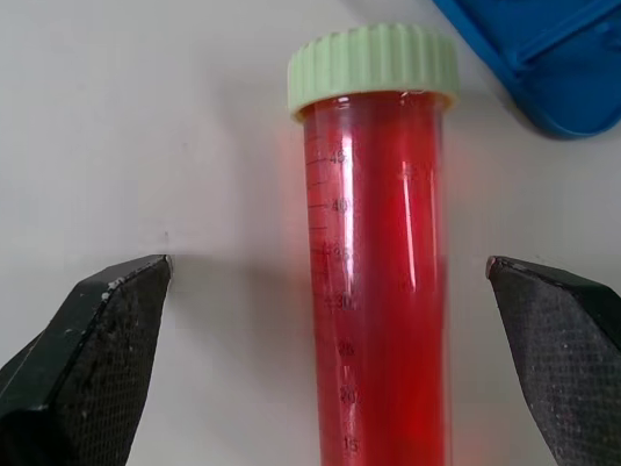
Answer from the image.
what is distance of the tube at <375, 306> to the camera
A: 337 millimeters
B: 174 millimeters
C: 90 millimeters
C

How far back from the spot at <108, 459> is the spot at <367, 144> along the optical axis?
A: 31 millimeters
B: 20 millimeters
B

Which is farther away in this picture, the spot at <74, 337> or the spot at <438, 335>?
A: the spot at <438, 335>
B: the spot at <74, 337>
A

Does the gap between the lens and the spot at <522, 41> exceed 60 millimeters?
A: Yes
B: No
A

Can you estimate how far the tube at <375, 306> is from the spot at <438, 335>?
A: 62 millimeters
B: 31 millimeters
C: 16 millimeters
C

